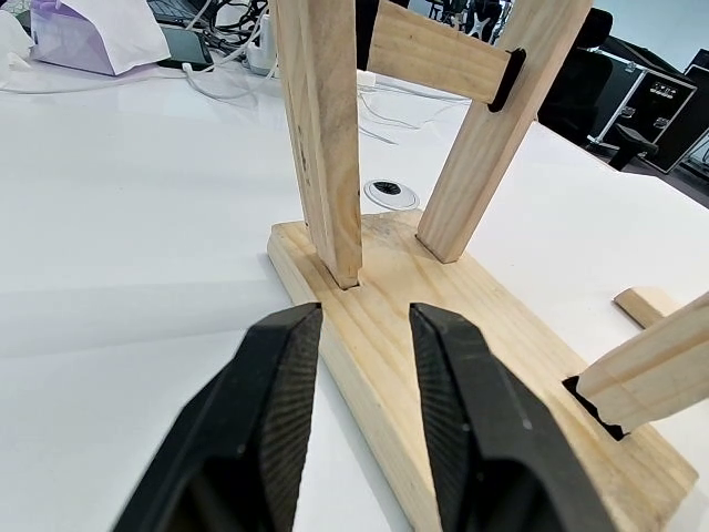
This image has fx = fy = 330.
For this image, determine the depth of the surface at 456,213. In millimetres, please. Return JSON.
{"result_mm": 226}
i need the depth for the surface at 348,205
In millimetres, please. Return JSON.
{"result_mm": 164}
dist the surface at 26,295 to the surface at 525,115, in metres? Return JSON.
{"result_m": 0.286}
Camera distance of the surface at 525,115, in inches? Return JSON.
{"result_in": 7.3}
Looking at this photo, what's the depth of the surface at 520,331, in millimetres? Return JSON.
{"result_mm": 197}
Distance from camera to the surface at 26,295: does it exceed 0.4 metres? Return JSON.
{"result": false}
